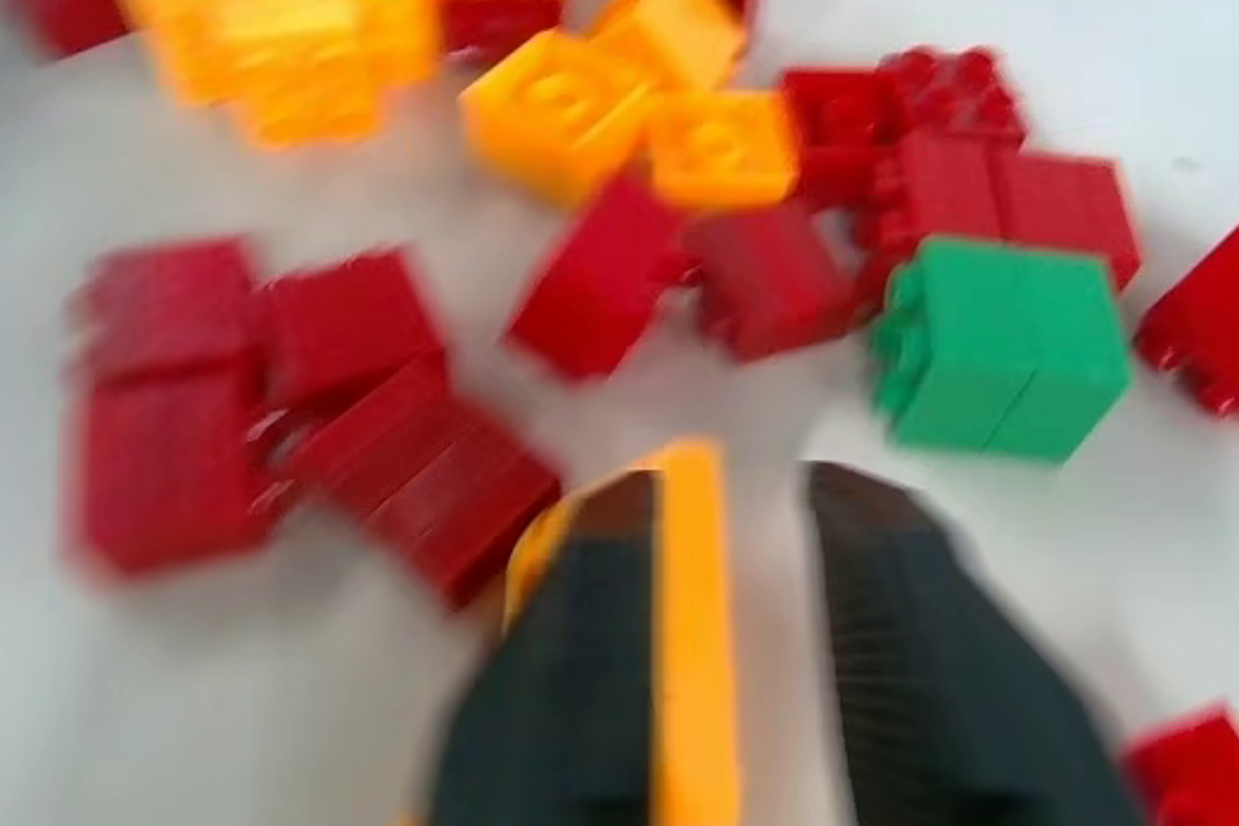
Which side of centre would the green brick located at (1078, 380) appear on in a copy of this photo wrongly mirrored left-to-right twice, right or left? Right
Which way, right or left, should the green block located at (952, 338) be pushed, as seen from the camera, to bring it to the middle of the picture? Left
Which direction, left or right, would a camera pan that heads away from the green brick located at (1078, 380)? Left
